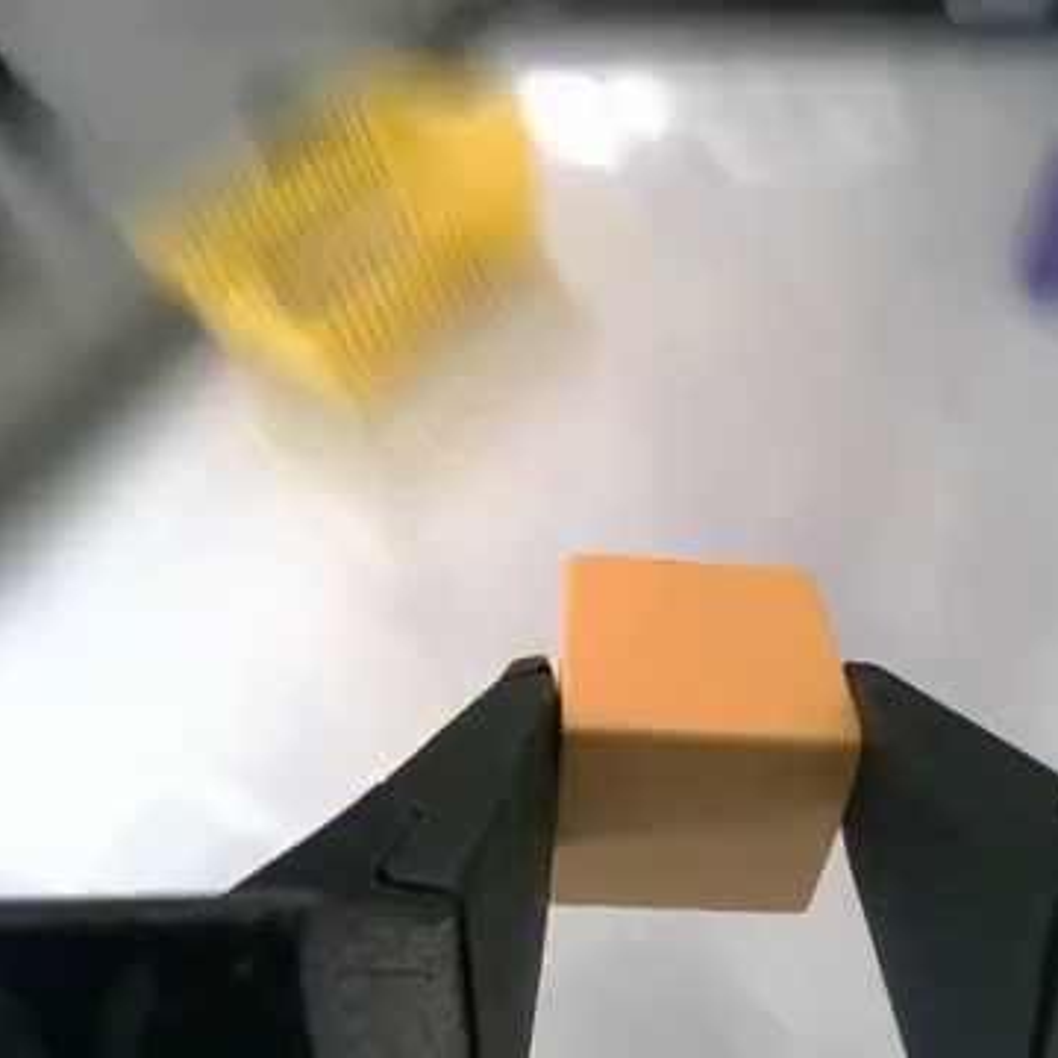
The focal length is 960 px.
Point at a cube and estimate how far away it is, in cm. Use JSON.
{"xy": [700, 730], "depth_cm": 9.2}
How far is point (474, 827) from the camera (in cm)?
6.7
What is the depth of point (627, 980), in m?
0.230
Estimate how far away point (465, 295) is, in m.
0.425
